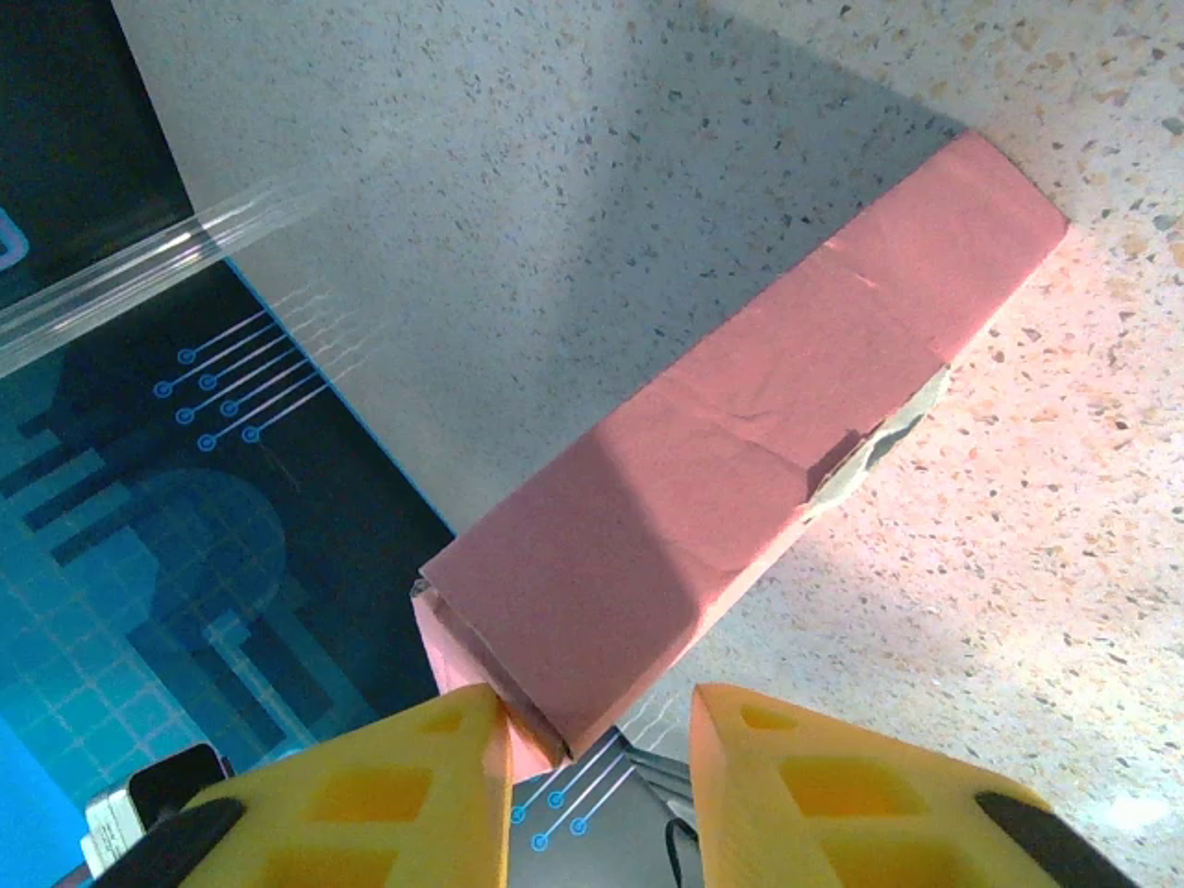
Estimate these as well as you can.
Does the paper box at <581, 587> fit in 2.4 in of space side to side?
yes

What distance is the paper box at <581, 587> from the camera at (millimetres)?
I'd estimate 90 mm.

